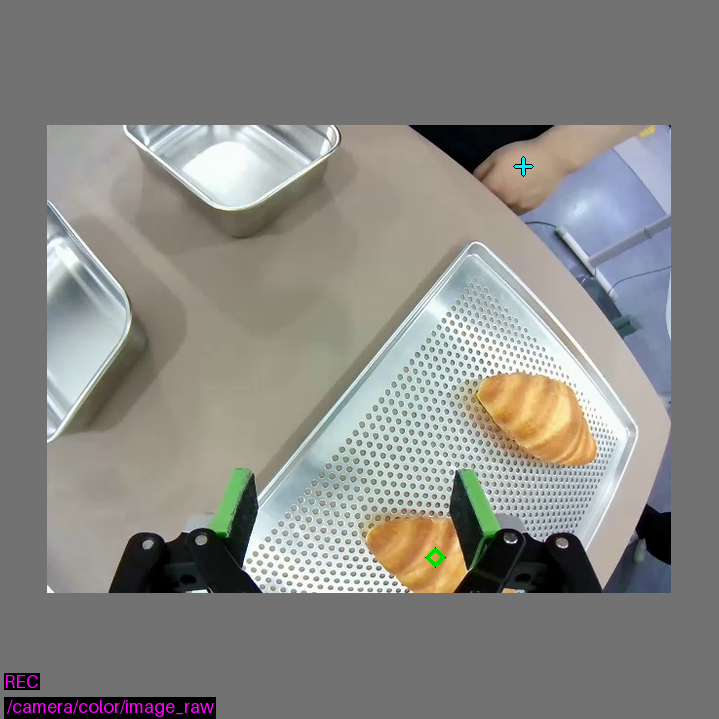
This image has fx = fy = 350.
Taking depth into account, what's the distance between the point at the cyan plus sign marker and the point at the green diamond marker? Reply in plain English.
Looks like 420 millimeters.
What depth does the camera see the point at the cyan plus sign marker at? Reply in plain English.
Close to 345 millimeters.
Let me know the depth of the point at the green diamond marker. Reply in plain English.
I'd estimate 222 millimeters.
